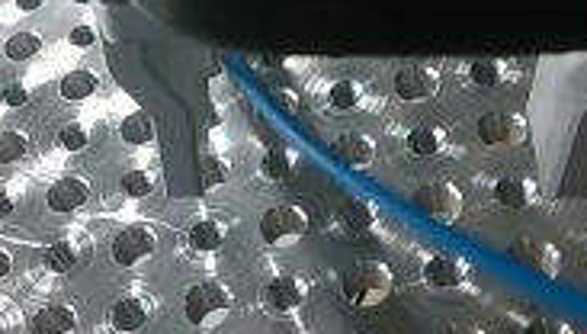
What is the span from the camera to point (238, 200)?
0.185 m

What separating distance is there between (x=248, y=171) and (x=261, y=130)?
0.010 metres

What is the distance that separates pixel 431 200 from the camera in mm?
179

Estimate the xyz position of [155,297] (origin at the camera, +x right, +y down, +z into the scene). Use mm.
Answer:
(-25, 23, 177)

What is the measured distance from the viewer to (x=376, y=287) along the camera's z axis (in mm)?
172

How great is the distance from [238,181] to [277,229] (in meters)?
0.014

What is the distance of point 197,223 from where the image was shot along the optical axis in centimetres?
18.4

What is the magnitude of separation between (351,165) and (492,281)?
1.39 inches

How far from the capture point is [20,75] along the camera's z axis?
21.5 cm

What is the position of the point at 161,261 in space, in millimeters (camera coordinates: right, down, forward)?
(-24, 18, 181)

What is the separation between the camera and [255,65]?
0.666ft

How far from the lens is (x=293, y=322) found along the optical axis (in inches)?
6.65

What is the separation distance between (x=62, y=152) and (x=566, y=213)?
0.100 m

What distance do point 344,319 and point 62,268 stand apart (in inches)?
2.18

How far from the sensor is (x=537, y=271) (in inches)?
6.49

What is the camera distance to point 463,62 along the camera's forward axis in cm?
19.3

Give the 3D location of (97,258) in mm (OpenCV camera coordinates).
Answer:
(-37, 17, 184)
